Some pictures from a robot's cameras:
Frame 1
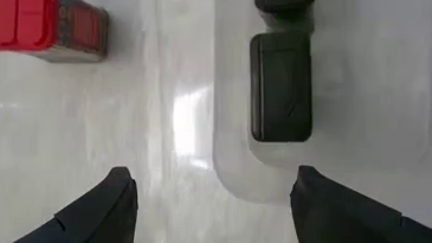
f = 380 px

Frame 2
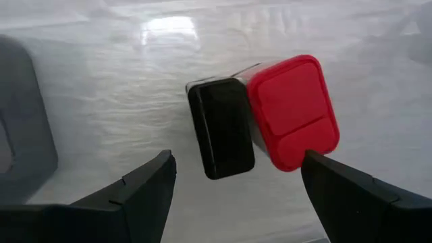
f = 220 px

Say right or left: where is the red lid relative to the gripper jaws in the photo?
Right.

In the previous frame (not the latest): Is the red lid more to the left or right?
Left.

